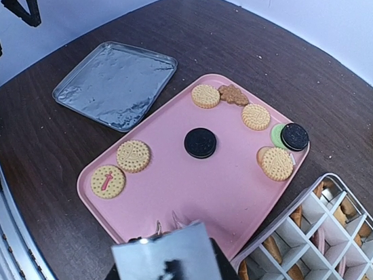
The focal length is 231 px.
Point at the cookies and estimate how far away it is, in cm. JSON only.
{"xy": [133, 156], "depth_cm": 31.3}
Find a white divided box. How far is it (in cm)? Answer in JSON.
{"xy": [275, 223], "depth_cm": 22.7}
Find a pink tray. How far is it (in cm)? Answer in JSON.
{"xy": [233, 188], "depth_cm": 29.1}
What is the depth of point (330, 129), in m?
0.34
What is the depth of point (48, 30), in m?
0.50
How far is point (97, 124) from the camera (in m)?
0.36
